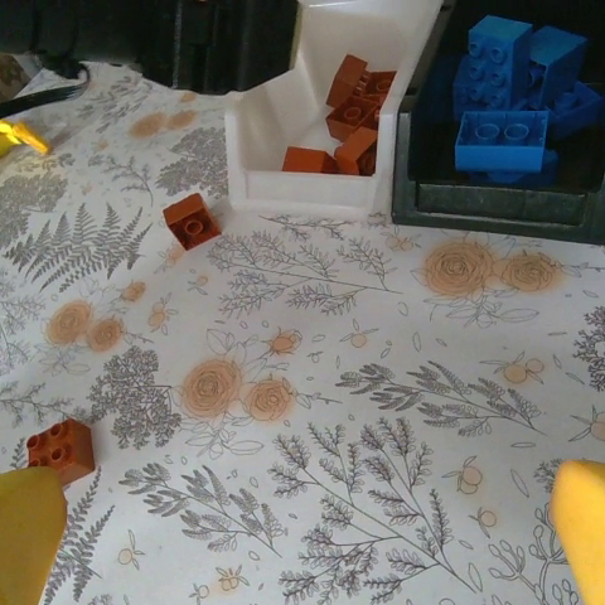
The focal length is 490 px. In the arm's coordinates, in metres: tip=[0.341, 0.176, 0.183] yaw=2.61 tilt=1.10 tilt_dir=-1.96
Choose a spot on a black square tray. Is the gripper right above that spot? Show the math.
Black square tray: at (501, 208)
Where the gripper would land: (411, 591)
Gap right in the image ≈ 0.083 m
Gap up in the image ≈ 0.181 m
Image right, in the arm's axes = (cos(yaw), sin(yaw)) = (cos(2.61), sin(2.61)) = (-0.862, 0.507)
Image up, in the arm's axes = (-sin(yaw), cos(yaw)) = (-0.507, -0.862)
Move = gap right · image right + gap up · image up = 0.083 · (-0.862, 0.507) + 0.181 · (-0.507, -0.862) = (-0.163, -0.114) m
New position = tip + move = (0.341, 0.176) + (-0.163, -0.114) = (0.178, 0.062) m
Distance to move = √((-0.163)² + (-0.114)²) = 0.199 m
Lined up (within 0.02 m)? 0.199 ≥ 0.02, so no
